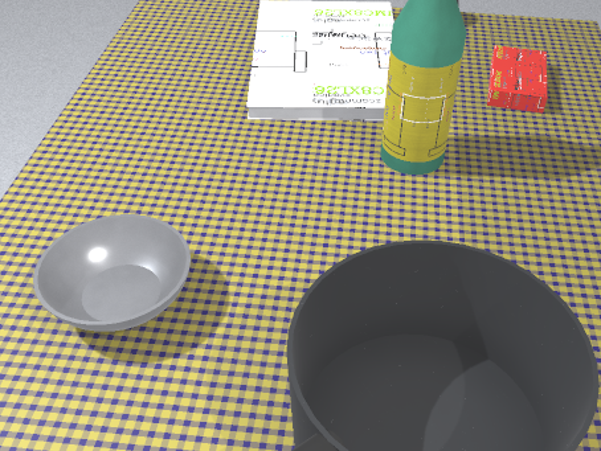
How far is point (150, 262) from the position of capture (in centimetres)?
53.3

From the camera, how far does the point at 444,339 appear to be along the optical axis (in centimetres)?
47.7

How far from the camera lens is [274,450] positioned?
16.50 inches

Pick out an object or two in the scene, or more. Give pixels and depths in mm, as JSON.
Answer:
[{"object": "pot", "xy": [416, 408], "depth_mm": 435}, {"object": "book", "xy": [321, 61], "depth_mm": 747}, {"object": "box", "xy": [518, 80], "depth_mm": 709}, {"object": "bottle", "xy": [424, 70], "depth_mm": 550}]

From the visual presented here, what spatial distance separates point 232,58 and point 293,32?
8.0cm

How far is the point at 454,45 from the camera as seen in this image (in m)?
0.540

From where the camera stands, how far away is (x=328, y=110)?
68.5cm

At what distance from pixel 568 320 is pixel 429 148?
10.31 inches

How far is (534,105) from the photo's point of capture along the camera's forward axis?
0.695 metres

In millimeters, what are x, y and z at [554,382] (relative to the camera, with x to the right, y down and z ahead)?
(157, 98, 402)

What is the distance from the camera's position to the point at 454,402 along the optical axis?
0.438 meters

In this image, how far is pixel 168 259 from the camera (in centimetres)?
52.6

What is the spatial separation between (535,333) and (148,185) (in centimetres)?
36.6

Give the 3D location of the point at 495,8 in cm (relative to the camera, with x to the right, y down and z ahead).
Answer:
(80.2, -89.1, 272.8)
